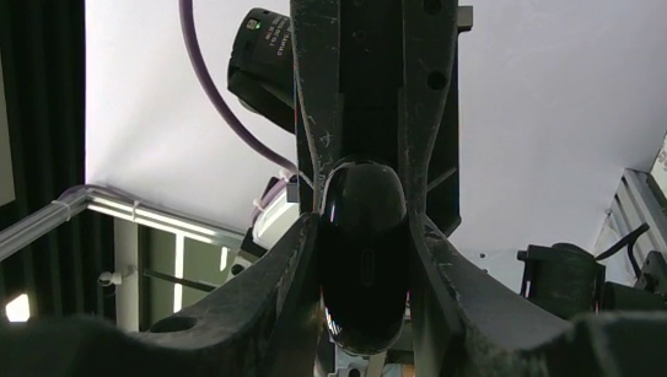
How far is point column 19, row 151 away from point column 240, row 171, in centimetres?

185.3 centimetres

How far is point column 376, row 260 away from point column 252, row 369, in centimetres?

7.0 centimetres

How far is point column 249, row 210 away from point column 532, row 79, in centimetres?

53.4 centimetres

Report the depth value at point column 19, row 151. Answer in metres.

2.363 metres

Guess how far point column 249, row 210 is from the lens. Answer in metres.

0.977 metres

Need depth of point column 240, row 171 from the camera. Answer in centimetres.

94.8 centimetres

